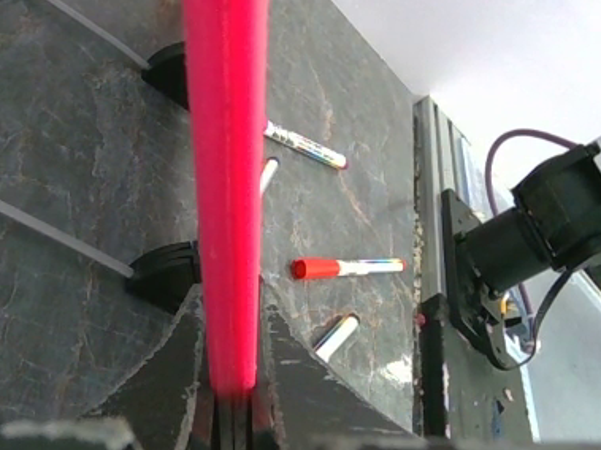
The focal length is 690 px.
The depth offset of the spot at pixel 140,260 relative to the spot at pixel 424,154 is -43.9 cm.
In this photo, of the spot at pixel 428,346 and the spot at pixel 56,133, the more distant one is the spot at pixel 428,346.
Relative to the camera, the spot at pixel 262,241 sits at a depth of 40.7 cm.
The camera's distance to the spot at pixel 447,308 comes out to 55.4 cm.
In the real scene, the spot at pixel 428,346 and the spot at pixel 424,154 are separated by 29.0 cm, point to point.
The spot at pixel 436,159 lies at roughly 76.1 cm from the camera.
